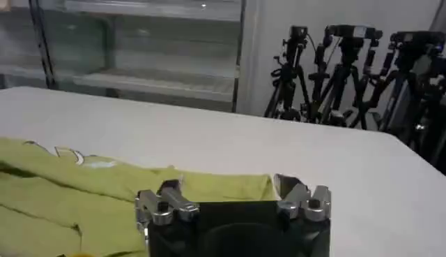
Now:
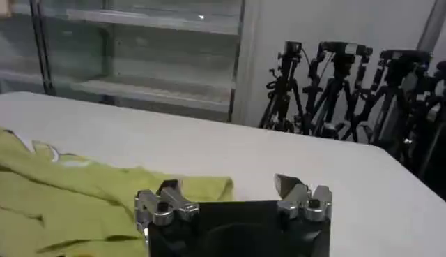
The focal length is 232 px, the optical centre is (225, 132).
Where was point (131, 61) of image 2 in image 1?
[133, 53]
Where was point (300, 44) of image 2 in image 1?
[305, 28]
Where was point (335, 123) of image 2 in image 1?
[343, 110]
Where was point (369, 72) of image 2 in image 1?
[379, 56]
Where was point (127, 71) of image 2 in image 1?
[130, 63]
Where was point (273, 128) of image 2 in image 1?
[279, 117]
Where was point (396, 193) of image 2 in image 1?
[410, 183]
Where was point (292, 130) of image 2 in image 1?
[298, 119]
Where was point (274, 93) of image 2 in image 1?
[279, 81]
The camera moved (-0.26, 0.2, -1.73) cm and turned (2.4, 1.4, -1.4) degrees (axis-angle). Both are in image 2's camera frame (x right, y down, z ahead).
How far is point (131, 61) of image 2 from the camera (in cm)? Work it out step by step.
In image 1: (133, 53)
Lens distortion: small
Without the rotation = (133, 53) rotated by (-2.4, -1.4, 1.4) degrees = (130, 61)
Shift in x = 130 - 131 = -1 px, too small to triangulate
Depth by eye ≈ 153.4 cm
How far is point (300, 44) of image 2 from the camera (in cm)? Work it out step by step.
In image 1: (305, 28)
Lens distortion: small
Without the rotation = (305, 28) rotated by (-2.4, -1.4, 1.4) degrees = (300, 42)
Shift in y = 42 - 44 = -2 px, too small to triangulate
Depth by eye ≈ 102.6 cm
